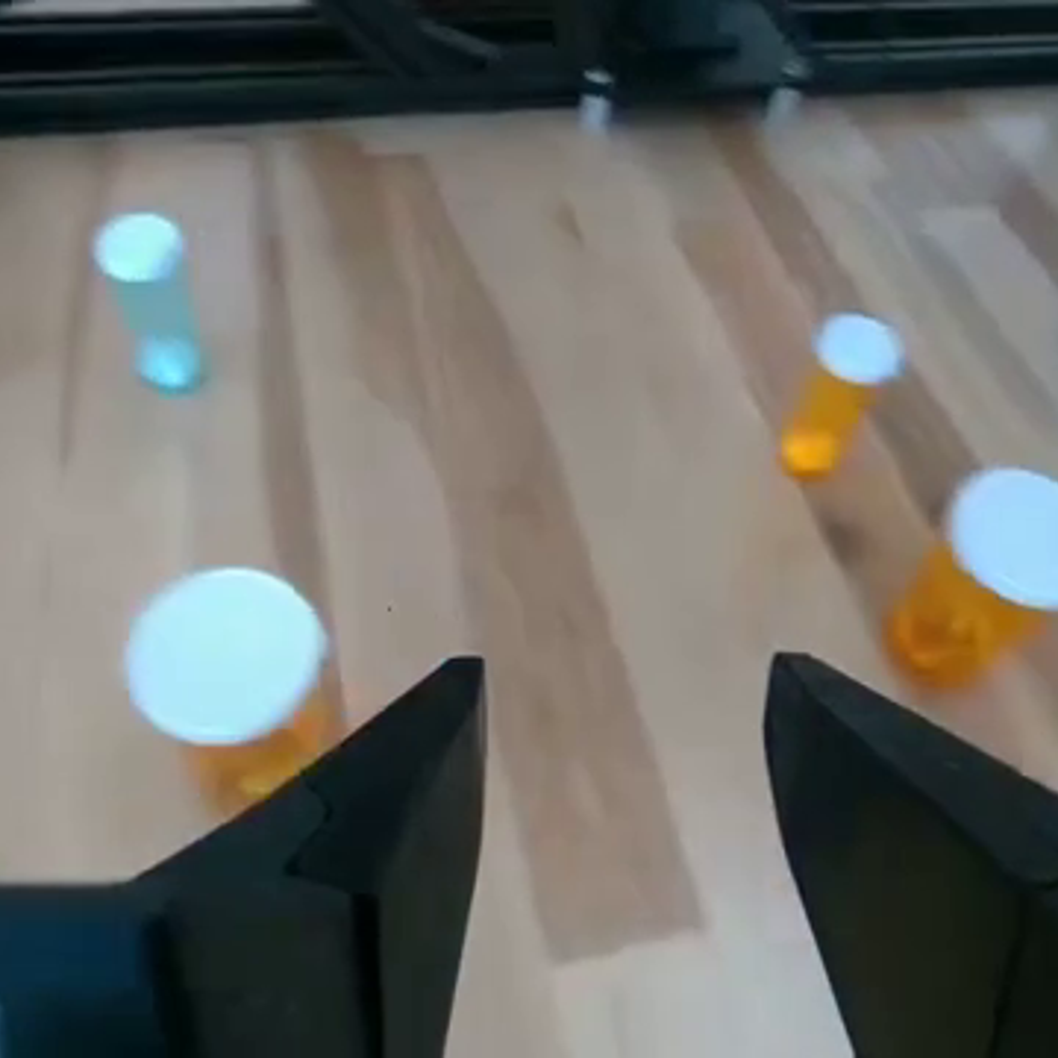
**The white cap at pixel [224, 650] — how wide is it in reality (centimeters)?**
About 4.5 cm across.

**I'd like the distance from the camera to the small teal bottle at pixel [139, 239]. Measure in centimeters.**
It's roughly 31.7 cm from the lens.

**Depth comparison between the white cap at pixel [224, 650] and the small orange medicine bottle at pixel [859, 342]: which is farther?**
Farther: the small orange medicine bottle

